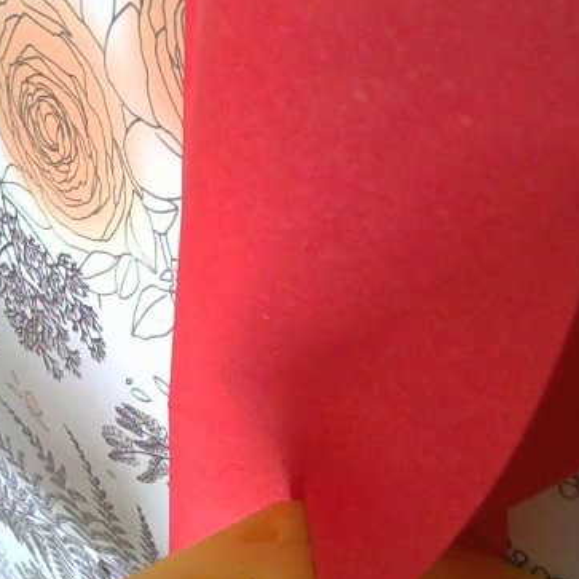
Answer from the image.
**Question:** Per the end effector's camera, does it need to go up or down to point at the red paper sheet at <437, 198>?
**Answer:** Up.

**Question:** Give me the side offset to the red paper sheet at <437, 198>, measured from the fingertips.
**Answer:** 1.0 centimetres right.

